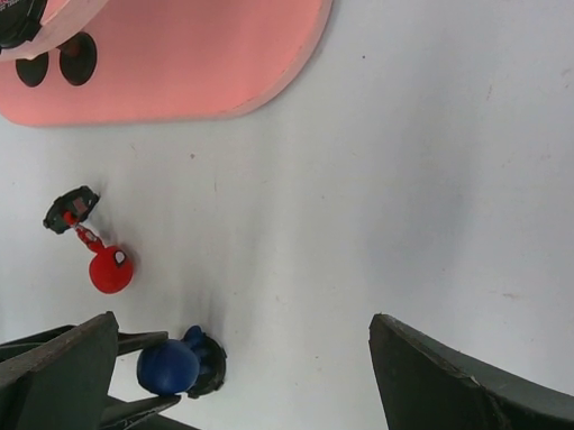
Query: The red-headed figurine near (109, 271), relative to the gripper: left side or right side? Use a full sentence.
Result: In the photo, the red-headed figurine near (109, 271) is found to the left of the gripper.
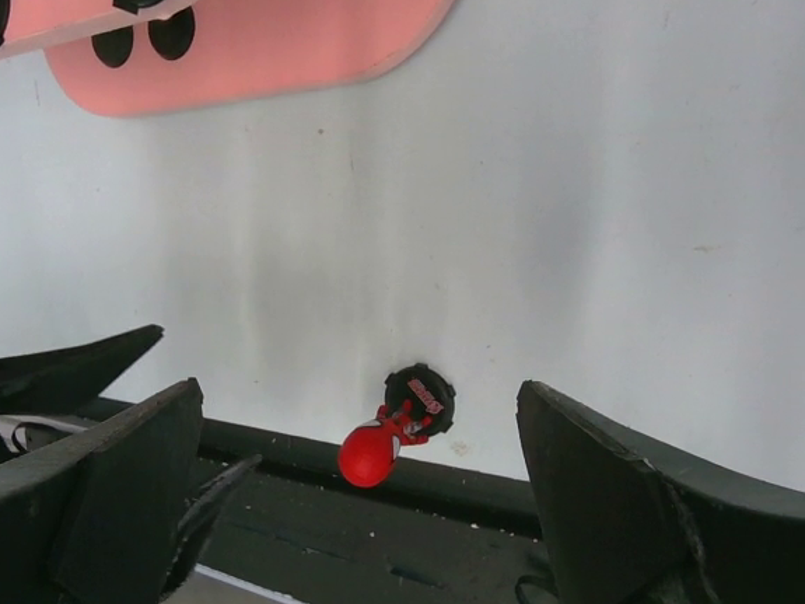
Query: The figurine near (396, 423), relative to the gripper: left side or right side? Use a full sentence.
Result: In the photo, the figurine near (396, 423) is found to the right of the gripper.
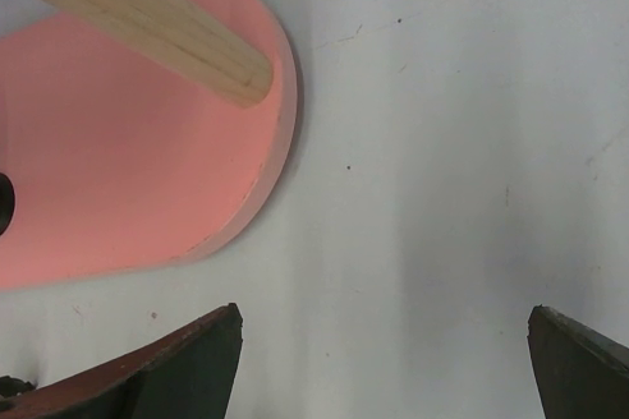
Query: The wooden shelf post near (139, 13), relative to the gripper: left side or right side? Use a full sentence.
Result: In the photo, the wooden shelf post near (139, 13) is found to the left of the gripper.
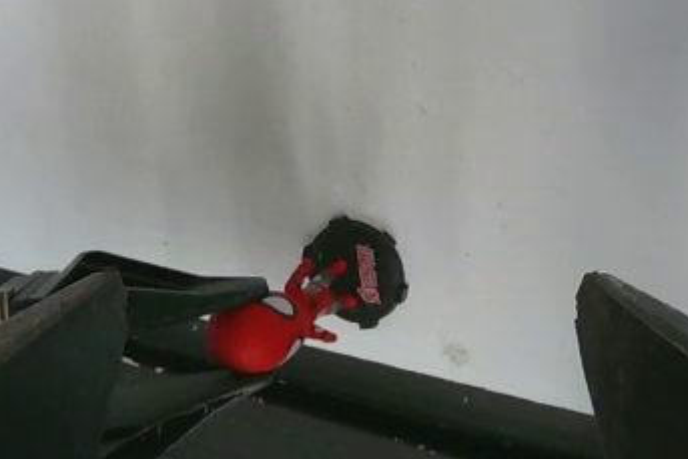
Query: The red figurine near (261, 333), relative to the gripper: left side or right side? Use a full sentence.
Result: In the photo, the red figurine near (261, 333) is found to the left of the gripper.
